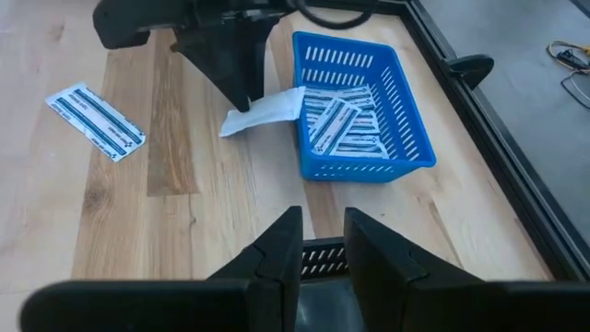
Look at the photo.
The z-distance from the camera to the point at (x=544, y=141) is 195.3 cm.
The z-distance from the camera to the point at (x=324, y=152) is 28.2 cm.
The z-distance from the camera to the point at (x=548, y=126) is 205.2 cm.
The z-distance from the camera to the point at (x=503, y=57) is 240.2 cm.
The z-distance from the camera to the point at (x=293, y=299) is 7.7 cm.
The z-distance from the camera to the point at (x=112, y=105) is 27.3 cm.
